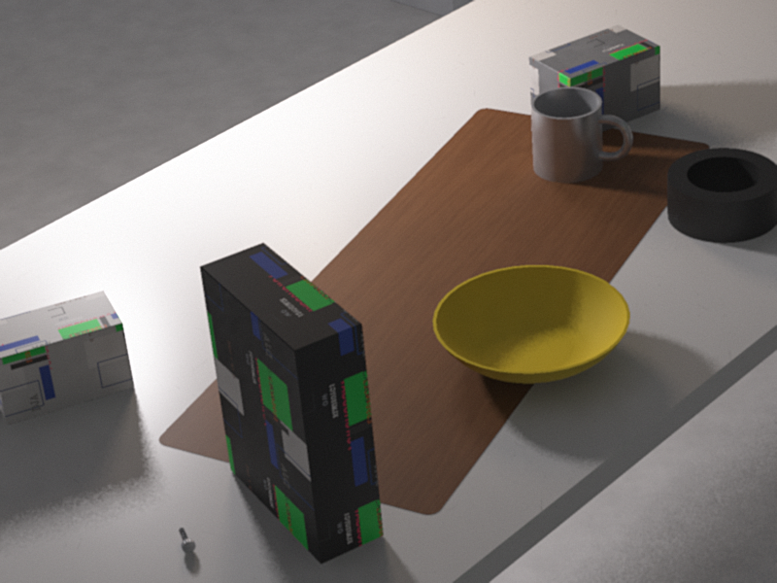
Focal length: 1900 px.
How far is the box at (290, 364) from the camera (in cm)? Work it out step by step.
Actual size ≈ 25.9 cm
Edge pixels: (273, 250), (321, 563)
Size in pixels = √((321 - 273)² + (563 - 250)²) = 317 px
Distance = focal length × actual size / size in pixels = 1900 × 25.9 / 317 = 155.2 cm
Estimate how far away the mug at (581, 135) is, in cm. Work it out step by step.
Actual size ≈ 10.6 cm
Edge pixels: (532, 135), (631, 135)
Size in pixels = 631 - 532 = 99 px
Distance = focal length × actual size / size in pixels = 1900 × 10.6 / 99 = 203.4 cm
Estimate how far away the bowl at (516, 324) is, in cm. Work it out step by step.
Actual size ≈ 18.1 cm
Edge pixels: (433, 324), (628, 324)
Size in pixels = 628 - 433 = 195 px
Distance = focal length × actual size / size in pixels = 1900 × 18.1 / 195 = 176.4 cm
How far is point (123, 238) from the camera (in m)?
2.03
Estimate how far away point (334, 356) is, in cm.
146.6
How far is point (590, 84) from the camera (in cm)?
211.0
